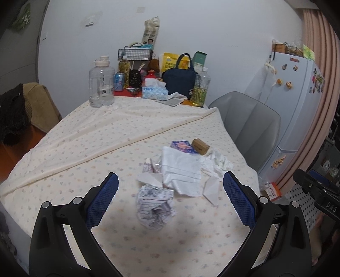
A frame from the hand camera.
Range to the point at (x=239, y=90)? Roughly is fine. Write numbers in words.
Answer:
One hundred eleven centimetres
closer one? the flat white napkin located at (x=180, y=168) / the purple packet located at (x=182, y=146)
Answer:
The flat white napkin
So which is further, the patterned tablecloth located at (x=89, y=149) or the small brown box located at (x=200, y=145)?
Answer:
The small brown box
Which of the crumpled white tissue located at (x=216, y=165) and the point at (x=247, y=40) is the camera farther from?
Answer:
The point at (x=247, y=40)
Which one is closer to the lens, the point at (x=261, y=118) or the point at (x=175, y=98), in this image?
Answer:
The point at (x=261, y=118)
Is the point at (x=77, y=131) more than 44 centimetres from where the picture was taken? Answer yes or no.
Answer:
No
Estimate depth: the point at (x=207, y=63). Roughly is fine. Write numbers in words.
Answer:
Ninety-eight centimetres
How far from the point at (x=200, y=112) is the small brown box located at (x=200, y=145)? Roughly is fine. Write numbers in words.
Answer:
Twenty-nine centimetres
